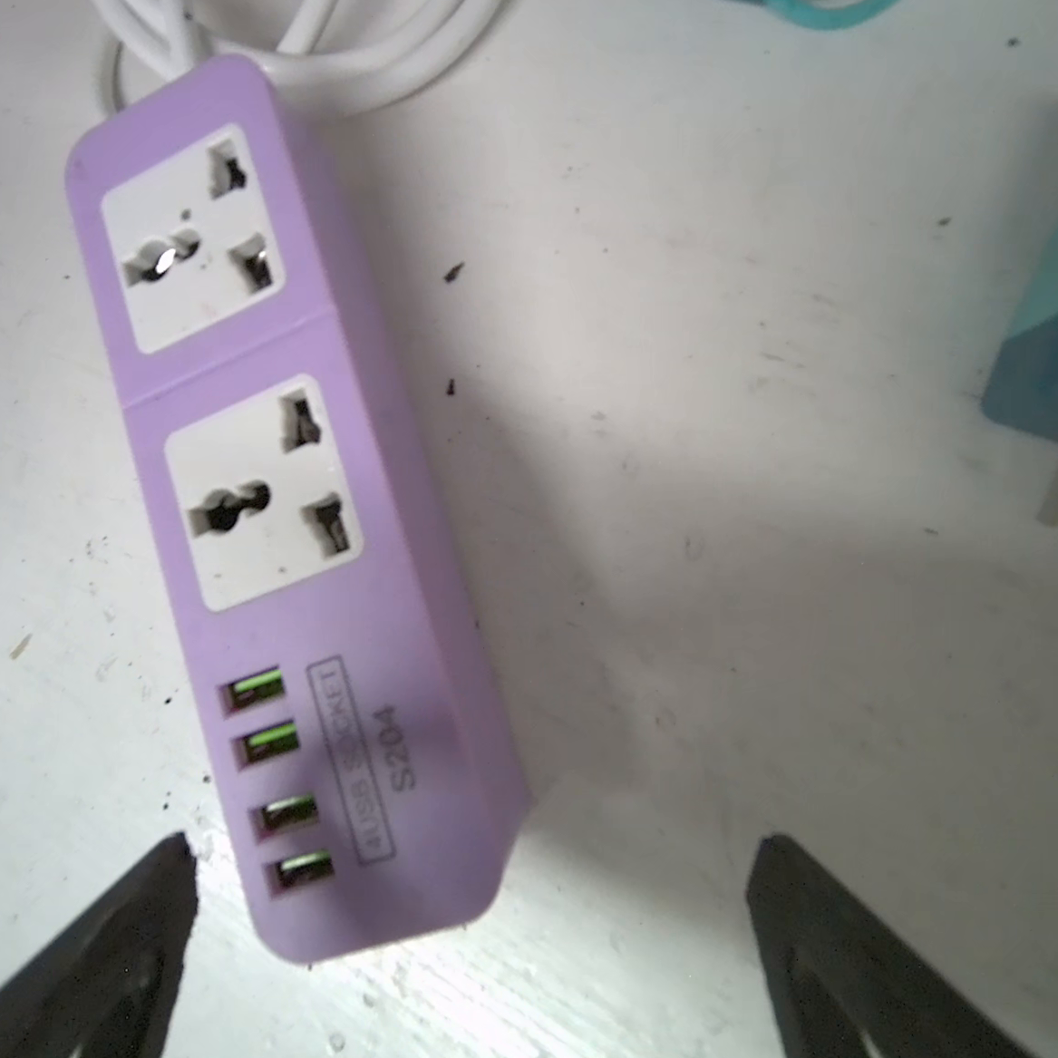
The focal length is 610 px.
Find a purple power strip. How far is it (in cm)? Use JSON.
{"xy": [363, 755], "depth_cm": 10.6}
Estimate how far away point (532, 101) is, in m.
0.15
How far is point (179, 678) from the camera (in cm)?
15.6
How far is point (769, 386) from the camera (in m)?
0.13
